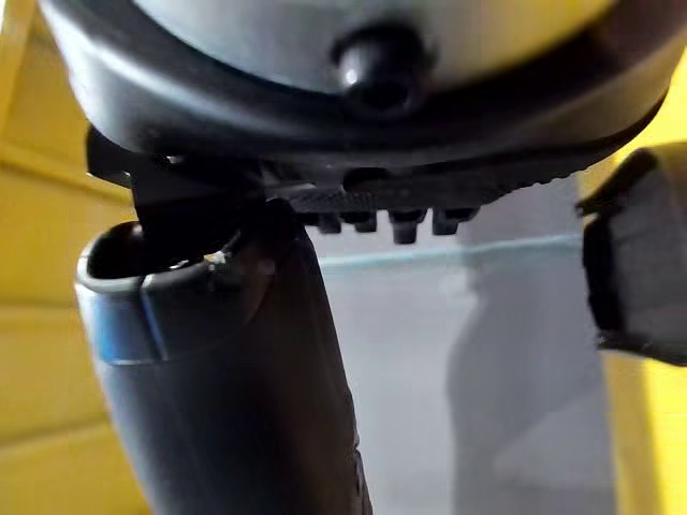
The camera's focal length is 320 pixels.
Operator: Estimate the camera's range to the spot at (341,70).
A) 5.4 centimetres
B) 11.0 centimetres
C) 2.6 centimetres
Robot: A)
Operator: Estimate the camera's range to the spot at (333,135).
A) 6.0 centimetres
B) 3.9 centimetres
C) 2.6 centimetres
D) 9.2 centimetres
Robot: A)
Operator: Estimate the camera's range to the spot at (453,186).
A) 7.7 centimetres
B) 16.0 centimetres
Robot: A)
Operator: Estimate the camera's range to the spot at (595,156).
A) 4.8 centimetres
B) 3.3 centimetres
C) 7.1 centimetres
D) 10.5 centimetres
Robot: C)
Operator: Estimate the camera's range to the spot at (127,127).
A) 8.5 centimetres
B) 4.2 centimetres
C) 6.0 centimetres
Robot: C)
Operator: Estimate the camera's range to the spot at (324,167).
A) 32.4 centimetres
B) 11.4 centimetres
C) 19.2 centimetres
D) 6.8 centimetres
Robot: D)
